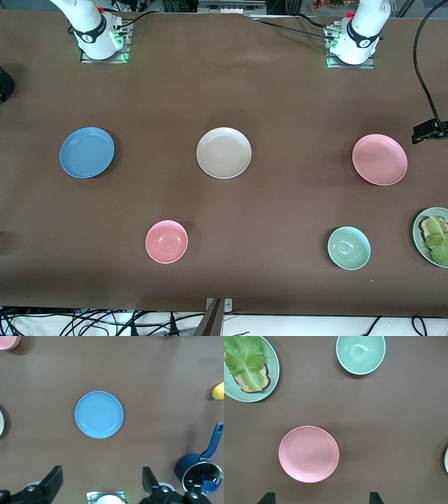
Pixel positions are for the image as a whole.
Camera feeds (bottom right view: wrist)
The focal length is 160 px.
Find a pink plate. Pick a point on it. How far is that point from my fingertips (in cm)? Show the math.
Where the fingertips would meet: at (323, 495), depth ≈ 16.4 cm
Pink plate: at (308, 454), depth ≈ 54.7 cm
Forward = object depth − fingertip depth = 54.7 − 16.4 = 38.3 cm
Right of the fingertips ≈ -7.2 cm
Down from the fingertips ≈ 0.4 cm
Distance = √(forward² + right² + down²) = √(38.3² + (-7.2)² + 0.4²) = 39.0 cm
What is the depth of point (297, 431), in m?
0.52
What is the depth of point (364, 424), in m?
0.53
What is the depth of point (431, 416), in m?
0.52
